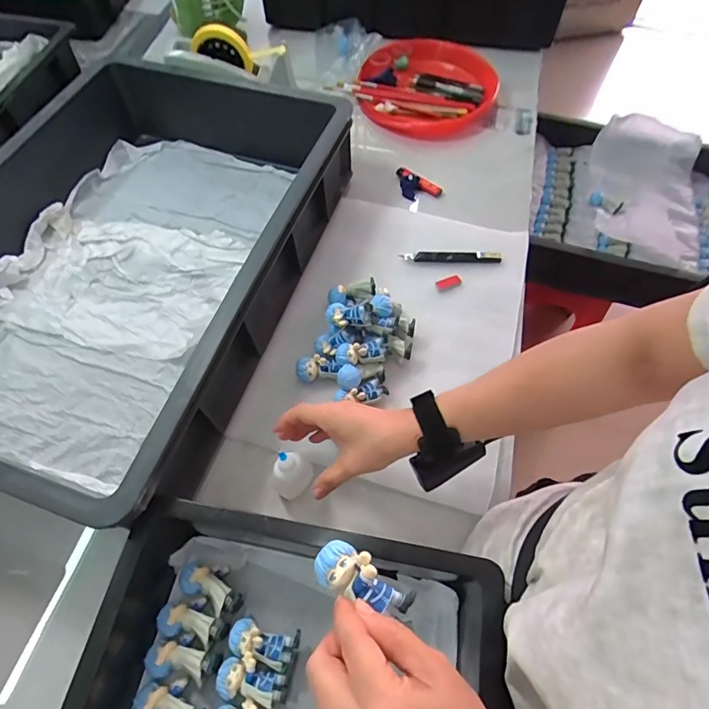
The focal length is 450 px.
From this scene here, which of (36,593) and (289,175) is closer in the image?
(36,593)

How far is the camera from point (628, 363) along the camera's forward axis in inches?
13.36

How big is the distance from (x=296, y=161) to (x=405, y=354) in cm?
37.6

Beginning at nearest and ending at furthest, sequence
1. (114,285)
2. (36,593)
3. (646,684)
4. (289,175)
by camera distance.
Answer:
(646,684) → (36,593) → (114,285) → (289,175)

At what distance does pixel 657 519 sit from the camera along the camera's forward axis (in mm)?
217

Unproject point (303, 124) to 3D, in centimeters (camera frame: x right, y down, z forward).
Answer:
(-7.3, -33.0, 63.9)

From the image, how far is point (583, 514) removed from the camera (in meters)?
0.318

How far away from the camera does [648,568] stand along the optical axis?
21.4cm

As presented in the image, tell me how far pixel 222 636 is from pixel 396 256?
0.490 metres

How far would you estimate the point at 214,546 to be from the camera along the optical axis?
1.438ft

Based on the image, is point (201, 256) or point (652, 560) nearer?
point (652, 560)

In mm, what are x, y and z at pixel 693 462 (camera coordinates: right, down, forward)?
(160, 51, 210)

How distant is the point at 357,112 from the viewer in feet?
2.682

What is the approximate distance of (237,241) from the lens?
63.6cm

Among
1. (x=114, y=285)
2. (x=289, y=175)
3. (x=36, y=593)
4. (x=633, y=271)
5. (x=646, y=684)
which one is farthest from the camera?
(x=633, y=271)

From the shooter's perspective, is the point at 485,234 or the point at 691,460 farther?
the point at 485,234

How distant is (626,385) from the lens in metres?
0.347

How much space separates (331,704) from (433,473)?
0.738 feet

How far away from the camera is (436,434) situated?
1.241 feet

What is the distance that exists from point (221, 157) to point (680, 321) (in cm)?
67.8

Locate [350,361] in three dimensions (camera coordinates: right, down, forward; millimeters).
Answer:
(-5, 8, 509)

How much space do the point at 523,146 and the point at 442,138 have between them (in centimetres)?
13.5

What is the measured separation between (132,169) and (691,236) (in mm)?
1034
